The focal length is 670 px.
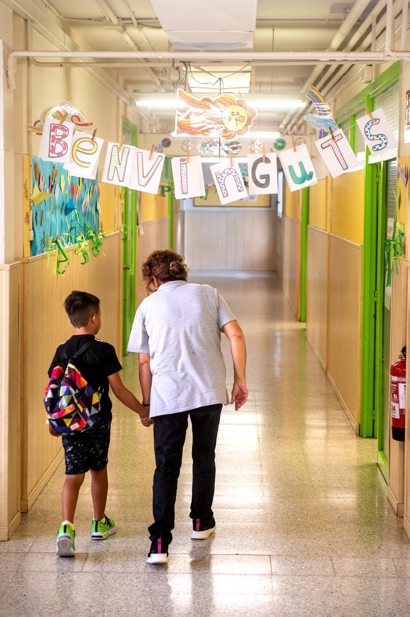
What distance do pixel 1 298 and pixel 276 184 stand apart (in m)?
1.64

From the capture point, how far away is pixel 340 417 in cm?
577

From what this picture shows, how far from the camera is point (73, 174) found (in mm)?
4832

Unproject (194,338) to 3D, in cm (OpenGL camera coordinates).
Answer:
(-5, -14, -322)

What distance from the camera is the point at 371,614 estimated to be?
2.86m

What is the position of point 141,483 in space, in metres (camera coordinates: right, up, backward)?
(-0.40, -1.11, -4.28)

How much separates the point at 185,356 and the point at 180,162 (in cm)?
135

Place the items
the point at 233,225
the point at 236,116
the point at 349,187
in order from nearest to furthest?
the point at 236,116 < the point at 349,187 < the point at 233,225

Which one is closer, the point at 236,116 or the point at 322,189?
the point at 236,116

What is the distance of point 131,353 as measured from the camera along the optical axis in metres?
8.55

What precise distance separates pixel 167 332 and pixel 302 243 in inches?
301

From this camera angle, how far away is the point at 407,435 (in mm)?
3664

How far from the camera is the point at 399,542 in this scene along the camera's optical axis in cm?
355

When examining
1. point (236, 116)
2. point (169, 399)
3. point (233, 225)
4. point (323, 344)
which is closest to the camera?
point (169, 399)

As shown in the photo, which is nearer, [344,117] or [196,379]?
[196,379]

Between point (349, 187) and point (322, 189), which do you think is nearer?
point (349, 187)

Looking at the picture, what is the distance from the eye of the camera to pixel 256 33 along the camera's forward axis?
5.57 metres

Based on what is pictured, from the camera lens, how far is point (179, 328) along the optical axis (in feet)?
10.5

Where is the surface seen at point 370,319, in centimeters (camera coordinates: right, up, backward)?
(126, -8, -516)

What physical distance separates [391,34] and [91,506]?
3.09 metres

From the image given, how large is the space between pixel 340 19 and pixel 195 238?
13368 mm

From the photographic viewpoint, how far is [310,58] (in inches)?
139

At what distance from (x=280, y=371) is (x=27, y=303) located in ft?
13.4
